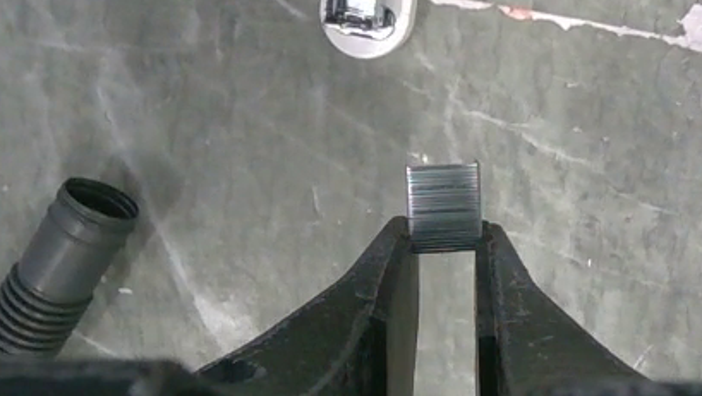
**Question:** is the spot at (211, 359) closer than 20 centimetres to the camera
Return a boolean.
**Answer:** false

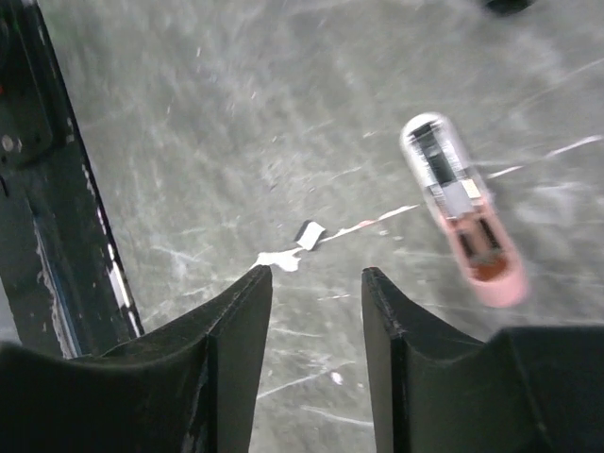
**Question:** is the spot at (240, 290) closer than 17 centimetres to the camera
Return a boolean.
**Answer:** true

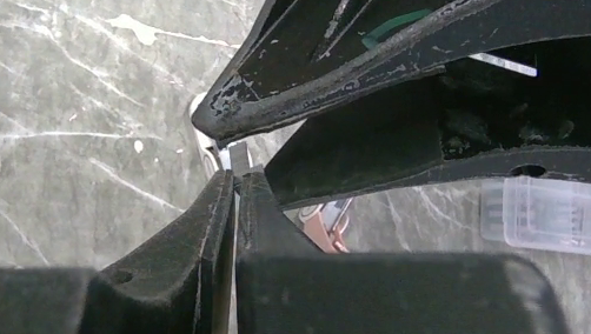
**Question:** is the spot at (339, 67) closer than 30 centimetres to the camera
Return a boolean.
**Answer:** true

